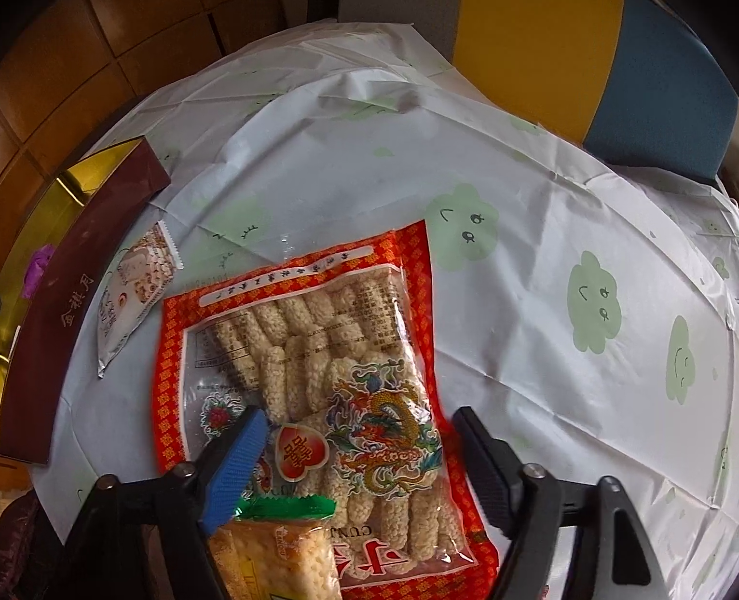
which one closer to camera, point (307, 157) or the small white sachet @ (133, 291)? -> The small white sachet @ (133, 291) is closer to the camera.
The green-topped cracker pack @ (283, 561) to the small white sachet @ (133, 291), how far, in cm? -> Around 15.4 cm.
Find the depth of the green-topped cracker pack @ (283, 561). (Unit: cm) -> About 6.3 cm from the camera.
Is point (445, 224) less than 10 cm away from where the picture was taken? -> No.
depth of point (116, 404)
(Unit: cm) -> Looks like 11.6 cm.
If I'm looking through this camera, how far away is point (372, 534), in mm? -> 83 mm.
